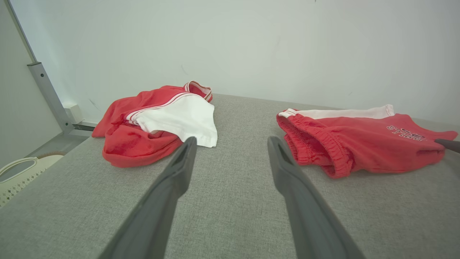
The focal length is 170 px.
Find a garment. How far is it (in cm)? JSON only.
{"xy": [152, 119], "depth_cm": 25.1}
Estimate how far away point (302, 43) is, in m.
0.53
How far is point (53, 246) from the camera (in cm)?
16.9
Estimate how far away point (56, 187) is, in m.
0.23
